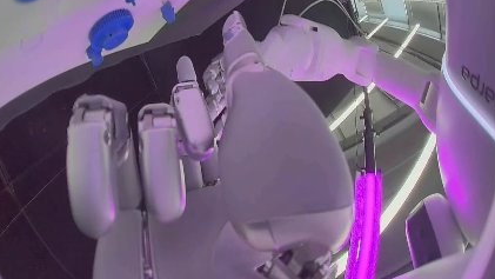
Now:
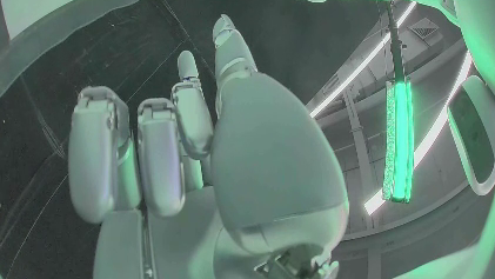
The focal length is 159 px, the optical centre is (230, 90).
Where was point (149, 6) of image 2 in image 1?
hidden
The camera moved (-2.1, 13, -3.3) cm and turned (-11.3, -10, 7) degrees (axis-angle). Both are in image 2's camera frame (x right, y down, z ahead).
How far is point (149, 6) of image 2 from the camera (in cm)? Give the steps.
In image 1: hidden, so can't triangulate
Depth ≈ 74.5 cm
